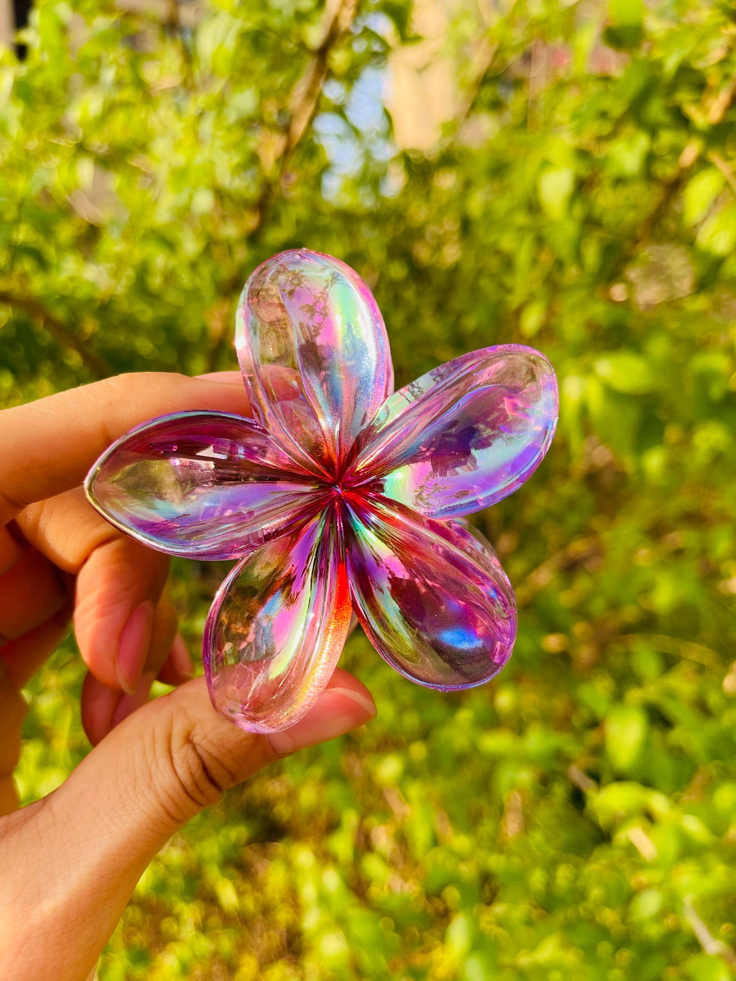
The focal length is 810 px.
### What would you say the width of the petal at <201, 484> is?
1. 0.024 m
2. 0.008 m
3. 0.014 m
1. 0.024 m

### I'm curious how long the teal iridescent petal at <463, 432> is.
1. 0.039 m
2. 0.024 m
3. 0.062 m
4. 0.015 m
1. 0.039 m

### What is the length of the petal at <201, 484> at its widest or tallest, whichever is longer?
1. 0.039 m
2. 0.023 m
1. 0.039 m

